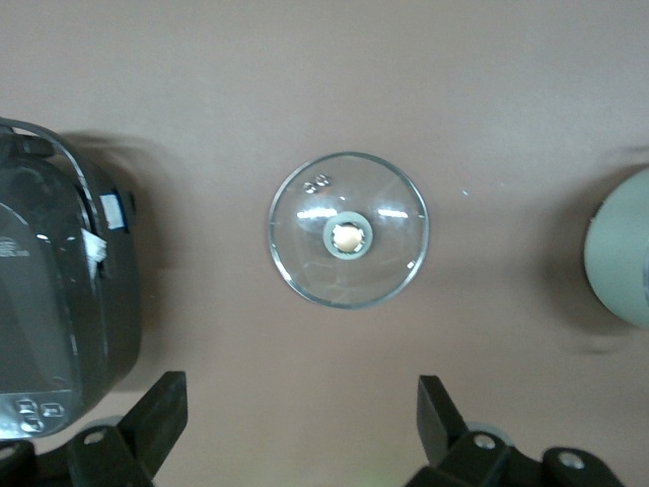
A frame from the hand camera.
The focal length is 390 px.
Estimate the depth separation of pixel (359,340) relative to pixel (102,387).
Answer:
It's 12.9 centimetres deeper.
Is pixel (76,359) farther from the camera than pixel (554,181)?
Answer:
nope
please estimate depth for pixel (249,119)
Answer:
Approximately 57.3 centimetres.
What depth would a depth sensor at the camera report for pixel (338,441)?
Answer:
It's 66.6 centimetres away.
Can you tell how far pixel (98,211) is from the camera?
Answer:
It's 47.6 centimetres away.
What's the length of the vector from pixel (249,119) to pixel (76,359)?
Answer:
Approximately 38.4 centimetres.
